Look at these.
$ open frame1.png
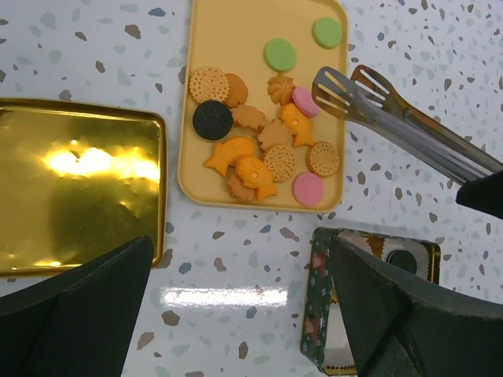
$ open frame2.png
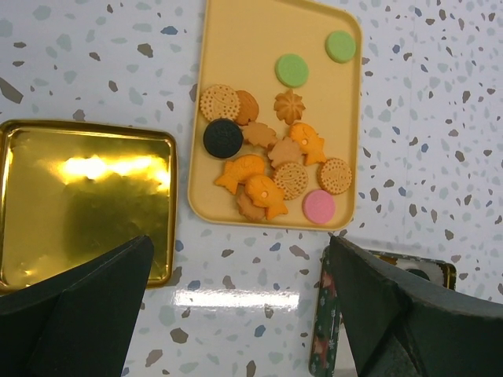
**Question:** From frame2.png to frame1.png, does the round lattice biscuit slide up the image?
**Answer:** no

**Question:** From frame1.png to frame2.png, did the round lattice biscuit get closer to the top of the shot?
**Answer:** yes

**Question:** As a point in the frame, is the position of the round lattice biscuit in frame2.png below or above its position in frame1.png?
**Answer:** above

